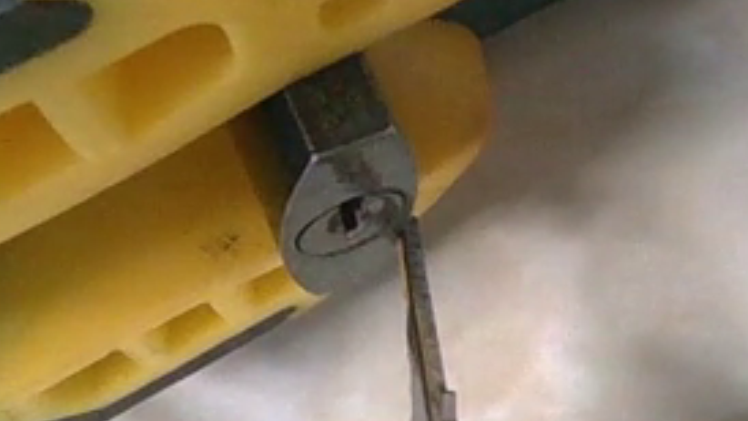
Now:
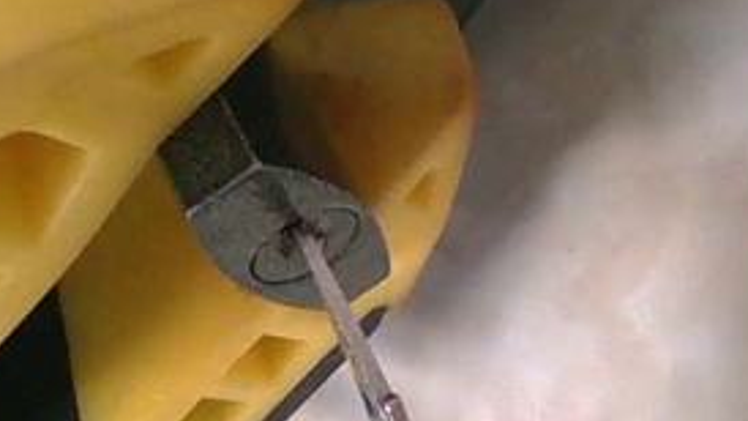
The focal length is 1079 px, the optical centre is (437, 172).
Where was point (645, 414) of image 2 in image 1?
[501, 318]
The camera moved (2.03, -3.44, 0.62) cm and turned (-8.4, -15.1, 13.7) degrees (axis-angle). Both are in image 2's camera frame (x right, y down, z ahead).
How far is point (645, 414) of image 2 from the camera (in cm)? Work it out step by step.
Same point in image 1: (501, 318)
Lens distortion: small
Without the rotation = (501, 318) rotated by (8.4, 15.1, -13.7) degrees = (810, 108)
Shift in y = 108 − 414 = -306 px
Pixels from centre = 108 − 172 = -64 px
Depth = (focal length × move down − pixels from centre × move ahead) ÷ shift = (1079 × (-3.44) − (-64) × 0.62) ÷ (-306) = (-3711.76 − (-39.68)) ÷ (-306) = -3672.08 ÷ (-306) = 12.0 cm
